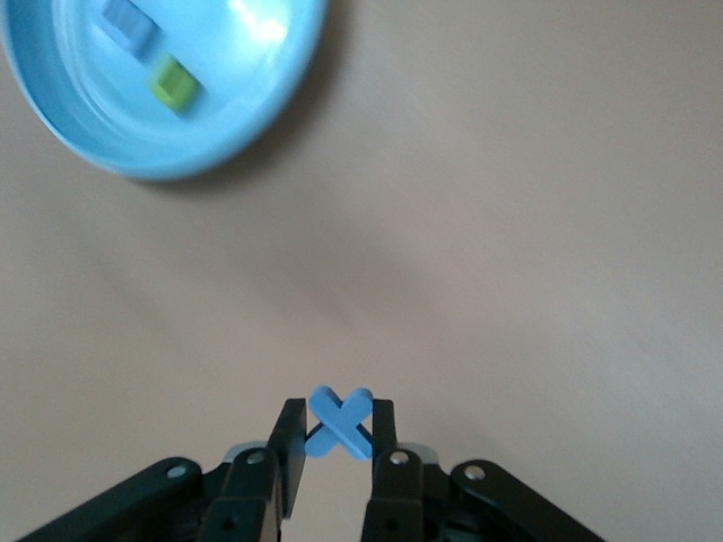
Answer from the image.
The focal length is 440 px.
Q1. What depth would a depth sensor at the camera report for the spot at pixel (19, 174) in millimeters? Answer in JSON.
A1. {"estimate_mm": 291}

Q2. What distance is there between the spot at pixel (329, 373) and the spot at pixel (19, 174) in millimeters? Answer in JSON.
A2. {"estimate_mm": 247}

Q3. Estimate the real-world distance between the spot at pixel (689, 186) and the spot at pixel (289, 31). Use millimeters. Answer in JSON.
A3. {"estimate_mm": 211}

